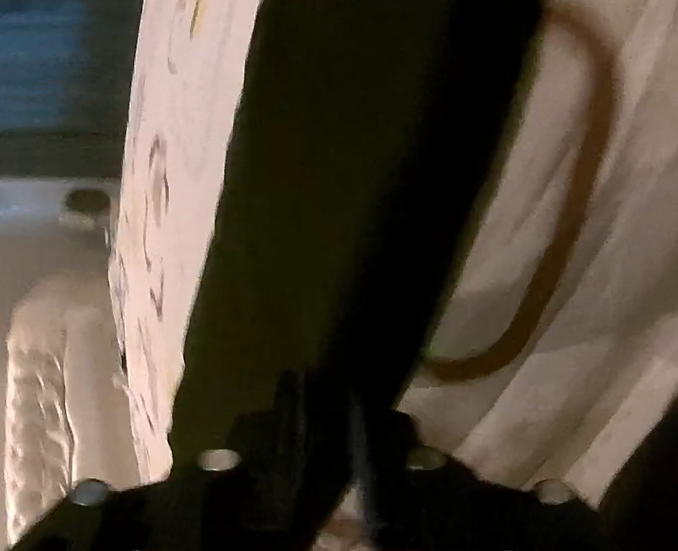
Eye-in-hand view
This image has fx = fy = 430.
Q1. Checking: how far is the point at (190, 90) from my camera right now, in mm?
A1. The point at (190, 90) sits about 364 millimeters away.

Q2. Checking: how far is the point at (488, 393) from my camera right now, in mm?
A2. The point at (488, 393) sits about 111 millimeters away.

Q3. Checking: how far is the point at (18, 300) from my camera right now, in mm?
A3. The point at (18, 300) sits about 1935 millimeters away.

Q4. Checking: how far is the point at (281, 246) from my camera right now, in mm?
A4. The point at (281, 246) sits about 161 millimeters away.

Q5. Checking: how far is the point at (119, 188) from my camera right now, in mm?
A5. The point at (119, 188) sits about 2759 millimeters away.

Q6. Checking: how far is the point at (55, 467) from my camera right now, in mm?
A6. The point at (55, 467) sits about 1106 millimeters away.

